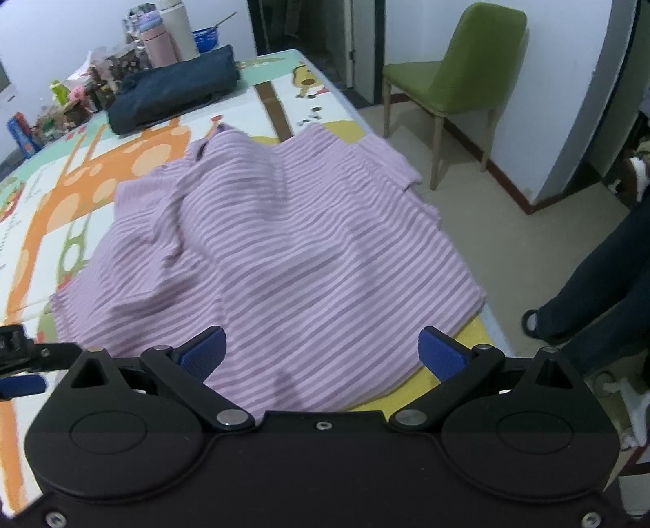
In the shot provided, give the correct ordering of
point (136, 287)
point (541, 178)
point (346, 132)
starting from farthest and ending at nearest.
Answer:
point (541, 178)
point (346, 132)
point (136, 287)

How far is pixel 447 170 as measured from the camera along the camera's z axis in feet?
4.809

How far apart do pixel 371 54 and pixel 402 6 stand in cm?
40.9

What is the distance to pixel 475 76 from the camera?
0.872m

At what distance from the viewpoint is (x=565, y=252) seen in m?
1.158

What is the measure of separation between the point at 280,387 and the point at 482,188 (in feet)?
5.002

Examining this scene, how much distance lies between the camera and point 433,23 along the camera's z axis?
1156 millimetres

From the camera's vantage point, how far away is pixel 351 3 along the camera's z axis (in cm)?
141.1

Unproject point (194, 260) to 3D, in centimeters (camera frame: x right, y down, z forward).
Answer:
(-12.2, -0.3, 26.7)

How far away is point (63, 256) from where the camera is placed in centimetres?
31.4

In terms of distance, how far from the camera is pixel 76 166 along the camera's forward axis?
0.463 meters

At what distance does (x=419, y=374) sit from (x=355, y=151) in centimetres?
25.4

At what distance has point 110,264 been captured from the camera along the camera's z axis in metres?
0.266

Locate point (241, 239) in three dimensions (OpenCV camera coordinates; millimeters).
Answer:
(-72, -21, 255)

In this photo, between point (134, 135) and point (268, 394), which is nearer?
point (268, 394)

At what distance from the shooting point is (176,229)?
0.274 metres

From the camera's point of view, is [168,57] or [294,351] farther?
[168,57]

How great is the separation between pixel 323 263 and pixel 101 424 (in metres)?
0.227

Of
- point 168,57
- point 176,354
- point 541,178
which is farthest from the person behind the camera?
point 541,178

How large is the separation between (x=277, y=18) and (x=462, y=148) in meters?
2.444

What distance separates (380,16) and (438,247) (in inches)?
68.29

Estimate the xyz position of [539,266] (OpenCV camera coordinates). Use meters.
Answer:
(0.973, 0.013, 1.136)

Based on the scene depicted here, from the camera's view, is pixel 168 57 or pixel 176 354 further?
pixel 168 57
